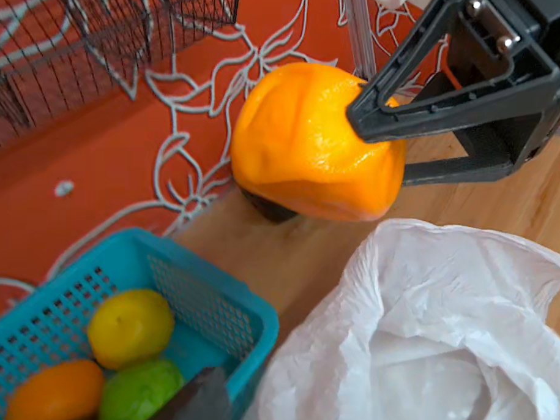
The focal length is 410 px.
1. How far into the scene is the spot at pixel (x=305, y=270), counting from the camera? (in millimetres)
571 mm.
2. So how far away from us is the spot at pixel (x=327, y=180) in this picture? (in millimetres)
158 mm.
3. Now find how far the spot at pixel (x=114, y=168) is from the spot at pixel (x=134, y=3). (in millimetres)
200 mm.
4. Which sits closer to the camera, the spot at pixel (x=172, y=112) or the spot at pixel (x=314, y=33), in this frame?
The spot at pixel (x=172, y=112).
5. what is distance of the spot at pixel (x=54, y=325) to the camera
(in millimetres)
537 mm.
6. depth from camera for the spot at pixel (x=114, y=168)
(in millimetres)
634 mm.
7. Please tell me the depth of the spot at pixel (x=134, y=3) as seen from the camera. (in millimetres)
565 mm.
